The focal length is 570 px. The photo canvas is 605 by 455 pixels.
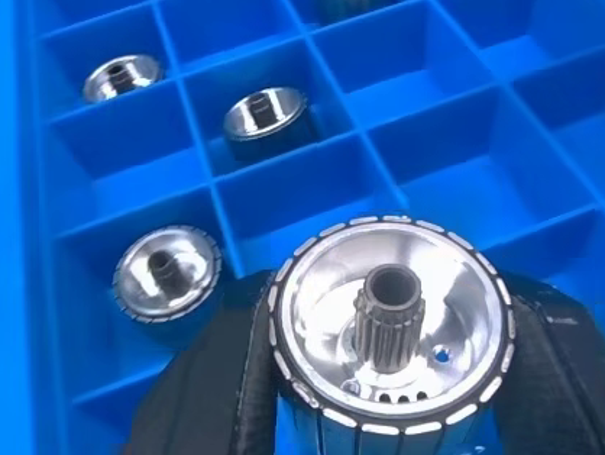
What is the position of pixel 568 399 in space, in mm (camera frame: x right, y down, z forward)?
(31, 20, 65)

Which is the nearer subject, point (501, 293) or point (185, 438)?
point (185, 438)

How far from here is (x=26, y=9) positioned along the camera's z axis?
24.3 centimetres

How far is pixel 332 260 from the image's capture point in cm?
9.4

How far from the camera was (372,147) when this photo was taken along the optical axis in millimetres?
178

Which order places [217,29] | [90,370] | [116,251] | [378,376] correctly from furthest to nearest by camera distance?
[217,29] > [116,251] > [90,370] > [378,376]

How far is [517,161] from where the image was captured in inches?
7.40

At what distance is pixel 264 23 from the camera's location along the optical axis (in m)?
0.265

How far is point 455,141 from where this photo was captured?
0.650 feet

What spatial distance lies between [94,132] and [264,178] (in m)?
0.078

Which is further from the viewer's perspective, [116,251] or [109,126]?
[109,126]

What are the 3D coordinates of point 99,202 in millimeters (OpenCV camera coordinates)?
(-81, -10, 226)

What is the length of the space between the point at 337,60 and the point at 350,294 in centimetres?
15.9

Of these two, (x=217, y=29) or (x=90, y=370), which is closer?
(x=90, y=370)

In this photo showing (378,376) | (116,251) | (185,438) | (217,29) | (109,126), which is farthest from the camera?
(217,29)

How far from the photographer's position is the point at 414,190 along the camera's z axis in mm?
202

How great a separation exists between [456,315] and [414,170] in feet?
0.395

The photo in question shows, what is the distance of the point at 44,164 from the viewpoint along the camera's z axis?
0.193 meters

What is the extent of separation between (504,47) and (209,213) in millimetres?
149

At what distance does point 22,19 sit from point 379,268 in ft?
0.713

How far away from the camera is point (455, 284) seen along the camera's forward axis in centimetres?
8.9

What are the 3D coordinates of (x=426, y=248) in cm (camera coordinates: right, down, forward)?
(2.0, 0.4, 9.3)
